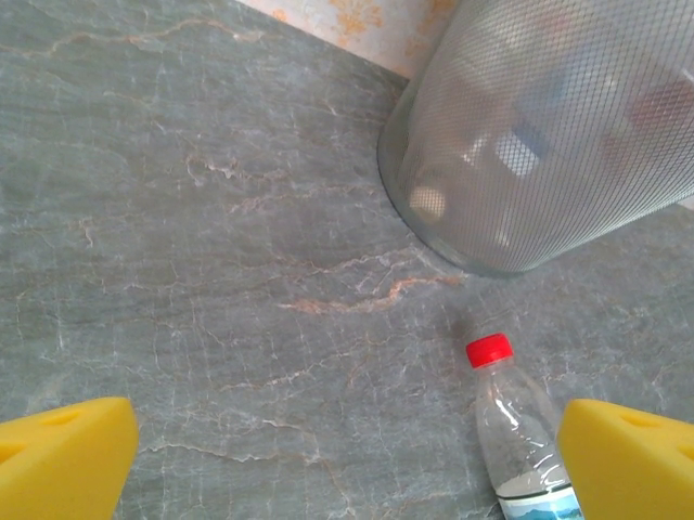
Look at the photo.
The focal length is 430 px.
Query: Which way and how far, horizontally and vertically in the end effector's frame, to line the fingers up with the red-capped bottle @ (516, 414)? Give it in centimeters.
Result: 12.5 centimeters right and 16.6 centimeters down
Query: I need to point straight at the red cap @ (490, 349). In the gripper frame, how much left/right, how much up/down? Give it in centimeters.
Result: 10.3 centimeters right and 11.9 centimeters down
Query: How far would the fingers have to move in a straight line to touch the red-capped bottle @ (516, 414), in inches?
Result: 10.5 inches
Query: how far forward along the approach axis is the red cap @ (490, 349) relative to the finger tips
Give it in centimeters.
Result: 18.0 centimeters
